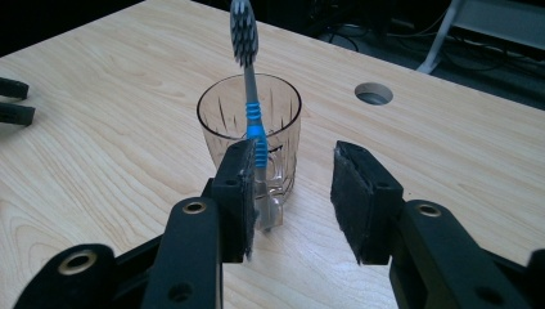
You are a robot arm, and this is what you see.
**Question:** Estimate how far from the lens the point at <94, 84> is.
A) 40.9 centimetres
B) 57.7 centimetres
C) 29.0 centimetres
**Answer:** A)

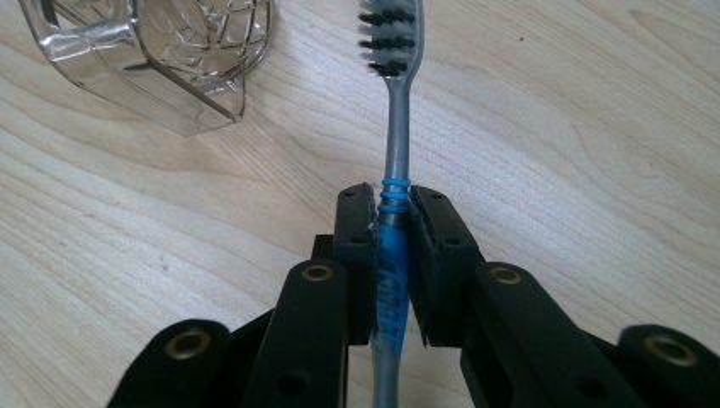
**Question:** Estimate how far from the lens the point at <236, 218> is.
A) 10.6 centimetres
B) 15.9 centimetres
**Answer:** B)

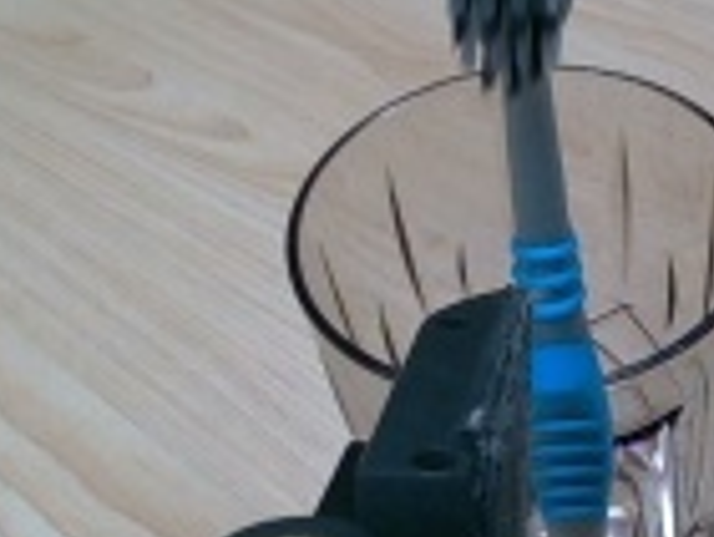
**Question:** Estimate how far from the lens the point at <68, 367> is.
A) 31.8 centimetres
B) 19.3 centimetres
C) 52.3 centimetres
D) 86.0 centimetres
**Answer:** A)

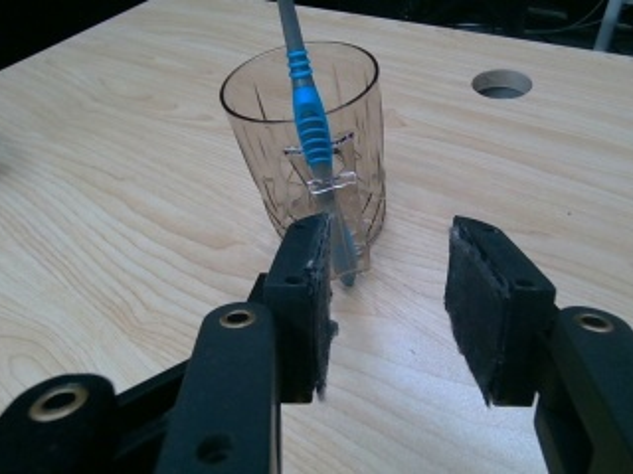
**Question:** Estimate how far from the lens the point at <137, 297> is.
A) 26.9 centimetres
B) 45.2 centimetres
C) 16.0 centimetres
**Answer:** A)

